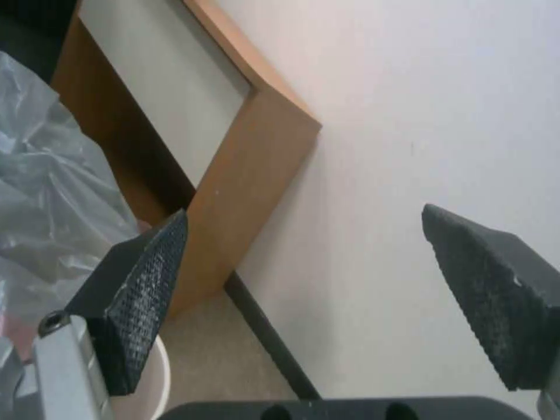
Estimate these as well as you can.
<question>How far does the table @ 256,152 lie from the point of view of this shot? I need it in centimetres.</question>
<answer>49.6 centimetres.</answer>
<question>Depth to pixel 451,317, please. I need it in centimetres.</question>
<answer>60.8 centimetres.</answer>
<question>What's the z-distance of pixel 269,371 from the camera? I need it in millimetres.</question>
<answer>741 millimetres.</answer>
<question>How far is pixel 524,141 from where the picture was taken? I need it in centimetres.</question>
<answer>52.9 centimetres.</answer>
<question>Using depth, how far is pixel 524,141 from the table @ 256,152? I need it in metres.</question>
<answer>0.511 metres.</answer>
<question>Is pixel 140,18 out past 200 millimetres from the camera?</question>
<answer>Yes.</answer>
